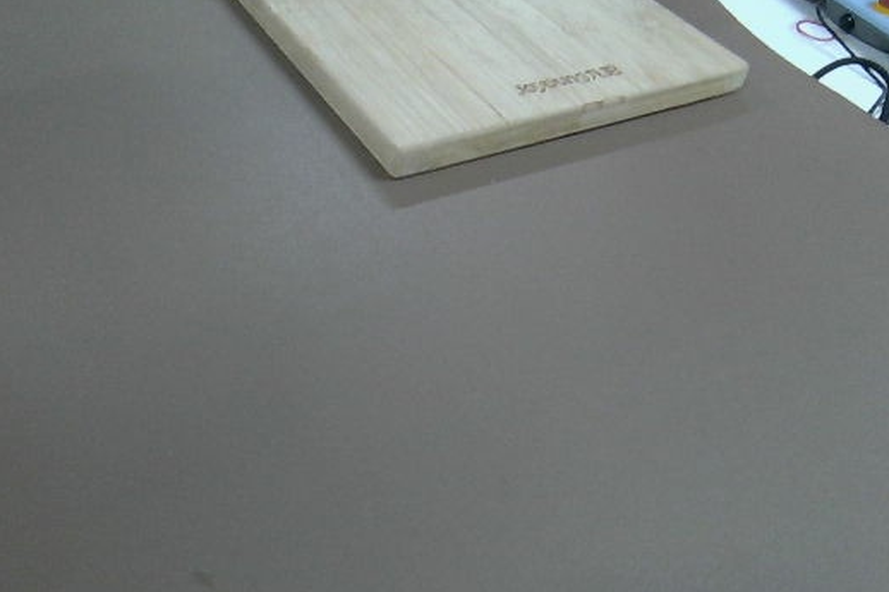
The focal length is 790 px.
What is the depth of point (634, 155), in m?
0.42
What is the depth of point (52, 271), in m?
0.31
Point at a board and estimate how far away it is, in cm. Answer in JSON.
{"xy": [447, 64], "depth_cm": 42.4}
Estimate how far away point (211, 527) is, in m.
0.25
